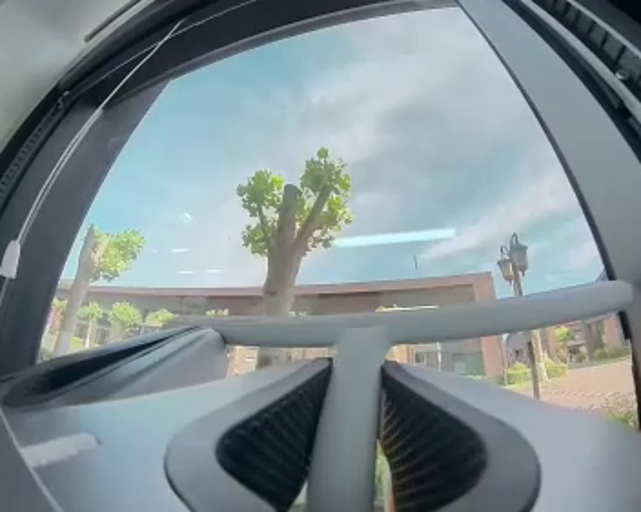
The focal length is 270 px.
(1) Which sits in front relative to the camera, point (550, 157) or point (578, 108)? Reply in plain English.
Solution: Of point (550, 157) and point (578, 108), the one in front from the camera's view is point (578, 108).
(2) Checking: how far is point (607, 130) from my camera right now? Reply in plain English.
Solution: The camera is separated from point (607, 130) by 8.2 cm.
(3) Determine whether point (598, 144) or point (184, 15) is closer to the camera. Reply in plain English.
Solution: Measured from the camera, the closer of point (598, 144) and point (184, 15) is point (598, 144).
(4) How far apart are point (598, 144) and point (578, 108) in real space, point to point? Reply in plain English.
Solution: The real-world distance between point (598, 144) and point (578, 108) is approximately 2.7 cm.
